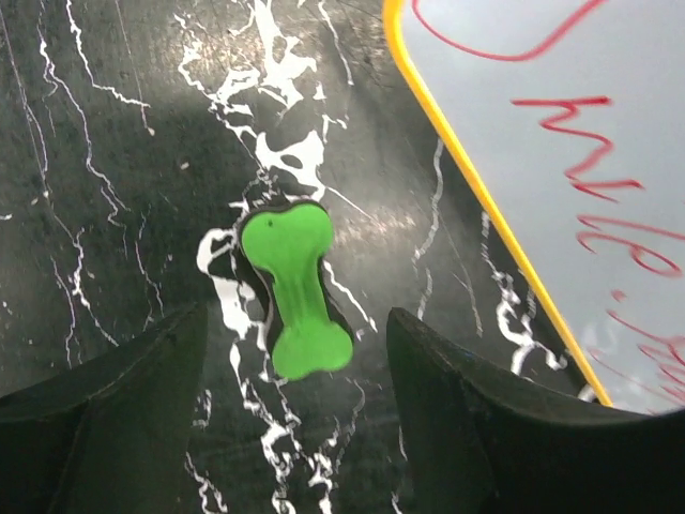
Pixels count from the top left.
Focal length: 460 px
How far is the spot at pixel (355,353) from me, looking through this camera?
22.5 cm

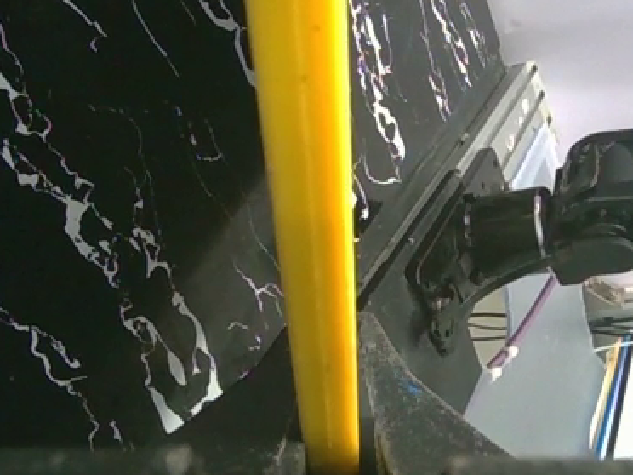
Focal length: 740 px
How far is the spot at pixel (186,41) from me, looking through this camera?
32.2 cm

